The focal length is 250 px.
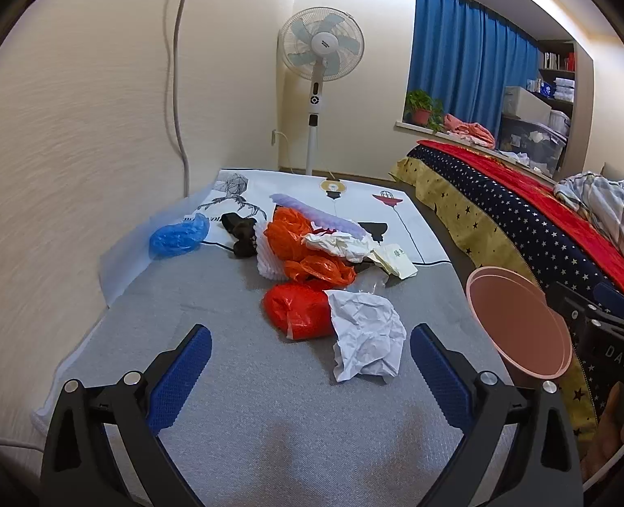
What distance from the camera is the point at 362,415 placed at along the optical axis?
0.177 meters

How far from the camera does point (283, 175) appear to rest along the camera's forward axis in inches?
23.46

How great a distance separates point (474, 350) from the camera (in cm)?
22.9

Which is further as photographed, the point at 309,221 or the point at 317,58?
the point at 317,58

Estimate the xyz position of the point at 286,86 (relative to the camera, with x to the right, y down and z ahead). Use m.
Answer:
(-0.158, -1.042, 1.316)

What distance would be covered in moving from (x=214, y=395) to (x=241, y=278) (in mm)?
158

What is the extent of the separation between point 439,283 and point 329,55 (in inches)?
47.93

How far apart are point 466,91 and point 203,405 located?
2.731 meters

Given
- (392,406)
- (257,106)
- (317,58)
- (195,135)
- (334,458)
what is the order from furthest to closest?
1. (317,58)
2. (257,106)
3. (195,135)
4. (392,406)
5. (334,458)

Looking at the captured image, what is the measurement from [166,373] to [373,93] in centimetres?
169.1

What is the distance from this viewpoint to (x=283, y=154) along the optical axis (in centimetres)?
156.2

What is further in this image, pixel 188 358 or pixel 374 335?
pixel 374 335

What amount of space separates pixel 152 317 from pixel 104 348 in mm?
70

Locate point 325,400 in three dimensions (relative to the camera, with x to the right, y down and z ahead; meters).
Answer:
(0.011, 0.125, 0.188)

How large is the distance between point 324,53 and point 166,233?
3.801ft

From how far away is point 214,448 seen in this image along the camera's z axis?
138mm

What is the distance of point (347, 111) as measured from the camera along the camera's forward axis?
4.563 feet

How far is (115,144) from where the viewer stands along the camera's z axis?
21.2 centimetres

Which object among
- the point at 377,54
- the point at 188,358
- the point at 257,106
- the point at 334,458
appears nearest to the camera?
the point at 188,358

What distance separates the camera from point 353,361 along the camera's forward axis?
8.16 inches

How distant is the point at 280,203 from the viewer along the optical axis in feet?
1.200

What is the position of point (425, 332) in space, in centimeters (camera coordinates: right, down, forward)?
(4.5, 3.1, 8.9)

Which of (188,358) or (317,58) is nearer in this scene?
(188,358)
